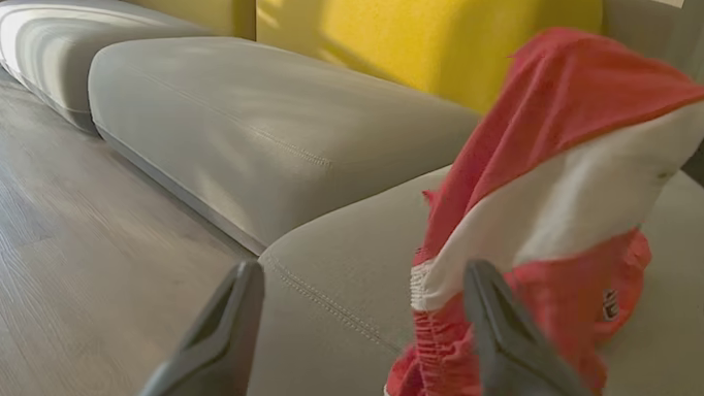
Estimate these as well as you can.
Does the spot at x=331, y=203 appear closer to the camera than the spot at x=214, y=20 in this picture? Yes
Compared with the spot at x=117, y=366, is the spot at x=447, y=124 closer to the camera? No
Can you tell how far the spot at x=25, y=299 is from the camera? About 100 centimetres
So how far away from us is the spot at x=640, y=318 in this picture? About 47 centimetres
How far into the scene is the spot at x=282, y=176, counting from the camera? About 93 centimetres
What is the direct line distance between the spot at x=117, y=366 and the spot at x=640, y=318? About 79 centimetres
